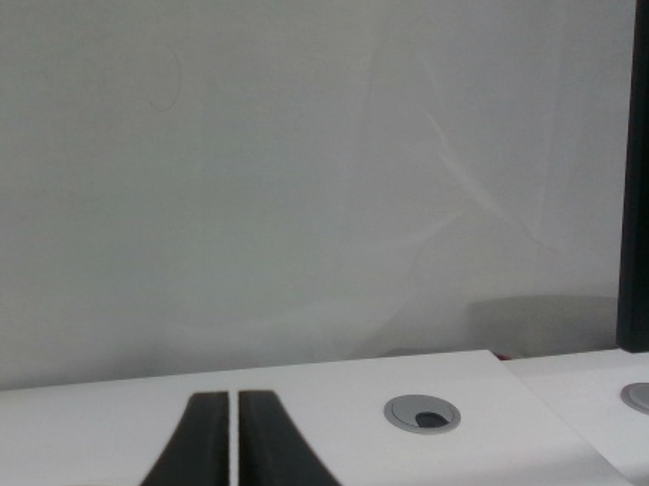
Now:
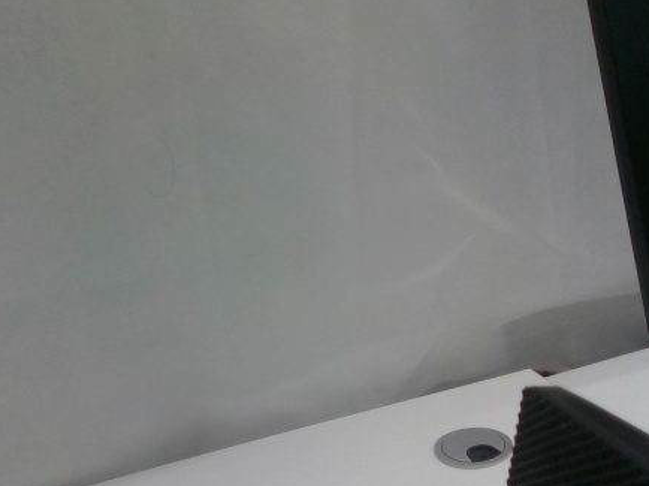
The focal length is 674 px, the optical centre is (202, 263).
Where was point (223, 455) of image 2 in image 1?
[176, 381]
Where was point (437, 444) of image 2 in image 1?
[388, 405]
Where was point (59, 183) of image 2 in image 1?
[58, 75]
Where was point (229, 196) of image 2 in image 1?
[231, 124]
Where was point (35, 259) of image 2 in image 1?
[20, 150]
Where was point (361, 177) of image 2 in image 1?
[366, 130]
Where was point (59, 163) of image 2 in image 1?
[62, 54]
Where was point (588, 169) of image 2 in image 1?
[586, 167]
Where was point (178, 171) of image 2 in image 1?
[185, 87]
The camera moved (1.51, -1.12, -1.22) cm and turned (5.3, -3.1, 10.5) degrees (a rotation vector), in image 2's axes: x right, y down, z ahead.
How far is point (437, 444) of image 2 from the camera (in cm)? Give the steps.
Match in image 1: (388, 405)
Lens distortion: small
Corrected for the turn = (388, 405) rotated by (-5.3, 3.1, -10.5) degrees = (462, 433)
Parallax in x = 462 - 437 = 25 px
Pixels from centre = 462 - 202 = 260 px
Depth = (focal length × move right - pixels from centre × move ahead) / parallax = (674 × 1.51 - 260 × (-1.22)) / 25 = (1017.74 - (-317.2)) / 25 = 1334.94 / 25 = 53.4 cm
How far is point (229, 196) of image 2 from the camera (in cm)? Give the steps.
Match in image 1: (231, 124)
Lens distortion: small
Corrected for the turn = (231, 124) rotated by (-5.3, 3.1, -10.5) degrees = (247, 181)
Parallax in x = 247 - 229 = 18 px
Pixels from centre = 247 - 202 = 45 px
Depth = (focal length × move right - pixels from centre × move ahead) / parallax = (674 × 1.51 - 45 × (-1.22)) / 18 = (1017.74 - (-54.9)) / 18 = 1072.64 / 18 = 59.6 cm
